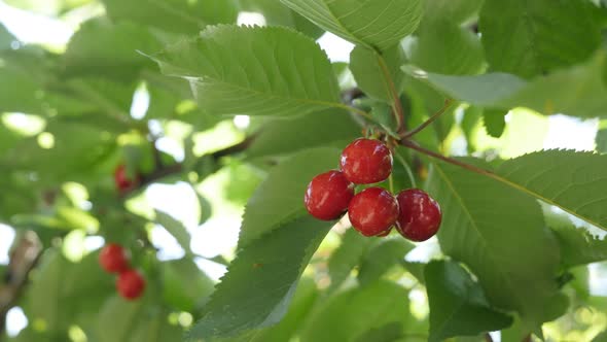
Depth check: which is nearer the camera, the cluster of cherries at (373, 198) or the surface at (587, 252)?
the cluster of cherries at (373, 198)
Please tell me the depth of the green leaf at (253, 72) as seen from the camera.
approximately 394 millimeters
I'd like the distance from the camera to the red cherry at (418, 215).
approximately 401 millimeters
